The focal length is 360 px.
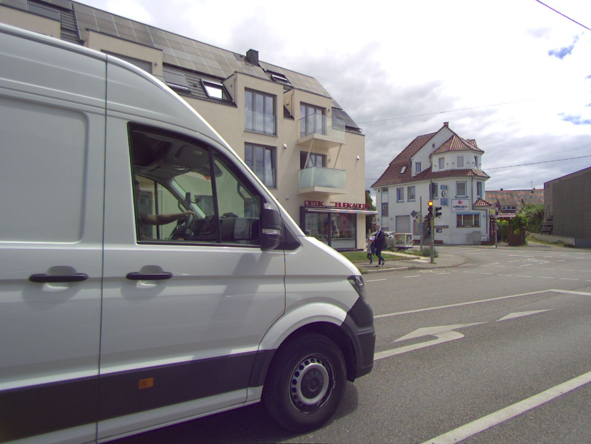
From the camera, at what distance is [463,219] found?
40.7m

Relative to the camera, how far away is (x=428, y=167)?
1716 inches

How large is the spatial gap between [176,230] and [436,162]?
1746 inches

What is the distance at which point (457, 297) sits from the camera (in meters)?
8.37

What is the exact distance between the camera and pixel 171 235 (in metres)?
2.34

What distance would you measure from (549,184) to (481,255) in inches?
1297

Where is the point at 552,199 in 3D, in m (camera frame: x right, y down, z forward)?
(32.72, -2.69, 46.41)

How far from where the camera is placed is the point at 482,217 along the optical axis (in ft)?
131

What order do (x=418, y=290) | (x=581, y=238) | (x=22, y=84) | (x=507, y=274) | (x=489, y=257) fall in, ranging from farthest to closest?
1. (x=581, y=238)
2. (x=489, y=257)
3. (x=507, y=274)
4. (x=418, y=290)
5. (x=22, y=84)

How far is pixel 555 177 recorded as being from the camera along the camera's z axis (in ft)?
157

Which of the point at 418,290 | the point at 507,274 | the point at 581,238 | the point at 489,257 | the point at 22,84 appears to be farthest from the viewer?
the point at 581,238

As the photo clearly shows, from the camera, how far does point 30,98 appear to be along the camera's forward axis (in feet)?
6.36

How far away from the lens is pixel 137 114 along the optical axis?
7.28 ft

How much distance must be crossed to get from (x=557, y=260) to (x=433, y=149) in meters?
26.4

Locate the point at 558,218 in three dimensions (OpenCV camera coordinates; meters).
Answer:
(32.99, -0.43, 45.62)

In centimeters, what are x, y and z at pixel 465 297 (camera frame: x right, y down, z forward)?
(395, 168, 845)

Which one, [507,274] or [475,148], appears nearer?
[507,274]

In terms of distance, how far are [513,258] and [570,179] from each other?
2945 cm

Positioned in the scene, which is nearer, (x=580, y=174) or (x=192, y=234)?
(x=192, y=234)

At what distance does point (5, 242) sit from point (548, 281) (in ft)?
43.6

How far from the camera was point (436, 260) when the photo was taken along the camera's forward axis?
62.2ft

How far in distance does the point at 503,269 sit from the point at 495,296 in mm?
7713

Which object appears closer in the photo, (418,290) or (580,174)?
(418,290)
